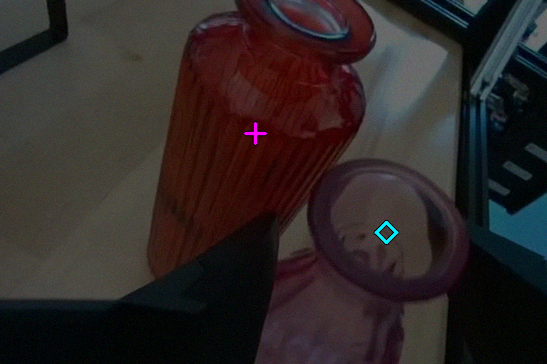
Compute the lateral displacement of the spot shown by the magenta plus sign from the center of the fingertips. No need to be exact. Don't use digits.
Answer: one inch to the left
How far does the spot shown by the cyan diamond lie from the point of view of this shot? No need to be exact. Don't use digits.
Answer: three inches
